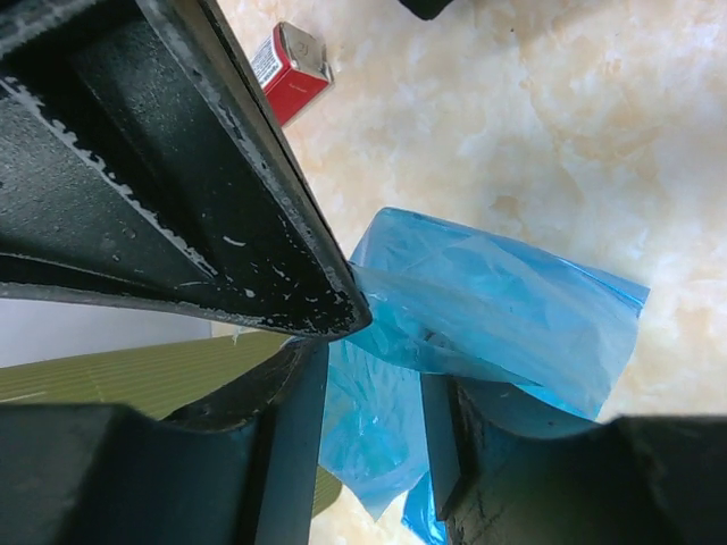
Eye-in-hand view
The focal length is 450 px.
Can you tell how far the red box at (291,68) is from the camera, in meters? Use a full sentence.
The z-distance from the camera to the red box at (291,68) is 0.369m.
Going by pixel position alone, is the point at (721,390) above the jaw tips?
No.
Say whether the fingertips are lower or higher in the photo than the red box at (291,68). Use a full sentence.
The fingertips are lower in the photo.
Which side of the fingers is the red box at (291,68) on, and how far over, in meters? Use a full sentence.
Compared with the fingertips, the red box at (291,68) sits off to the side by 0.069m to the left.
